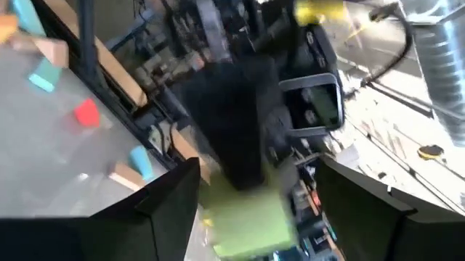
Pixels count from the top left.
Prompt: Which way should the wrist camera pan, left or right, to push the red block at pixel <86, 112> out of the image soonest?
Response: right

Prompt: With pixel x growing to the right, is the teal block at pixel <44, 78>'s x-coordinate smaller or larger than the gripper's in the camera image?
Response: smaller

